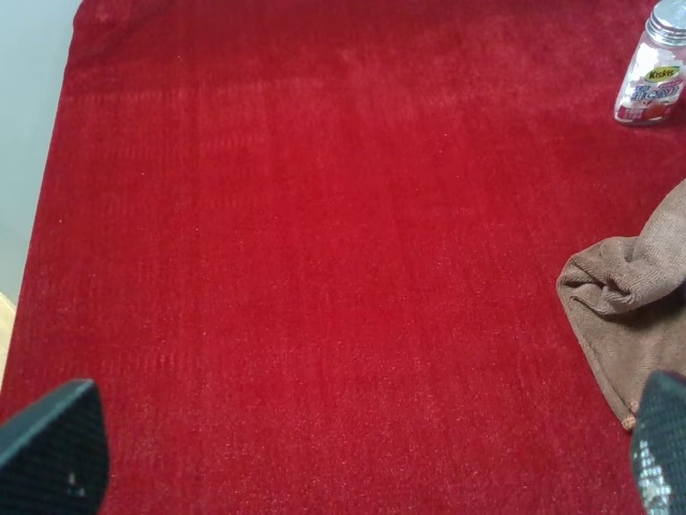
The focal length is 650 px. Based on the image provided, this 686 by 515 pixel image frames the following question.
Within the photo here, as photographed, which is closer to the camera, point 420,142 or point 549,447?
point 549,447

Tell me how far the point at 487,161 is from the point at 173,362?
0.842 feet

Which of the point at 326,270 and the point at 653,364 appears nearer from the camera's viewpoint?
the point at 653,364

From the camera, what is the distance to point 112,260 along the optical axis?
0.440m

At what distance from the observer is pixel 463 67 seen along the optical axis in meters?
0.525

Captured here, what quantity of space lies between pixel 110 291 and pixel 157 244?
0.143ft

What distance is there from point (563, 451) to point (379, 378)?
107 millimetres

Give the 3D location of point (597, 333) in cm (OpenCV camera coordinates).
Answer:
(14.9, 4.6, 38.3)

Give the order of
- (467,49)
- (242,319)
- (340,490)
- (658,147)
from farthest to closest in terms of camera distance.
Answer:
(467,49) → (658,147) → (242,319) → (340,490)

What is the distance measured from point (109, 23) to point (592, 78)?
16.10 inches

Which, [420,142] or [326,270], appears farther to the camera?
[420,142]

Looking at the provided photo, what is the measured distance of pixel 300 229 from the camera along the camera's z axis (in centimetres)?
44.6

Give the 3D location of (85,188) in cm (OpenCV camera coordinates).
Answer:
(-18.6, -4.8, 47.6)

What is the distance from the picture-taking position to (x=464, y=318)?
0.404m

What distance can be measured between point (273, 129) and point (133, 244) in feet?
0.448

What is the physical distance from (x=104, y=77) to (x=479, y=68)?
305 millimetres

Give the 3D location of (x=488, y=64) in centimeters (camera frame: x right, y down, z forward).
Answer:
(11.7, -15.1, 52.5)

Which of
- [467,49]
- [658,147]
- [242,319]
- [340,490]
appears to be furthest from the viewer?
[467,49]

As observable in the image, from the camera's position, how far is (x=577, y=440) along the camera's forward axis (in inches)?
14.19

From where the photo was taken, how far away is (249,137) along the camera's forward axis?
1.624 feet

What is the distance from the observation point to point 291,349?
398 mm

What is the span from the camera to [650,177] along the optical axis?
1.495ft

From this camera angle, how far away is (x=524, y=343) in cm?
39.3
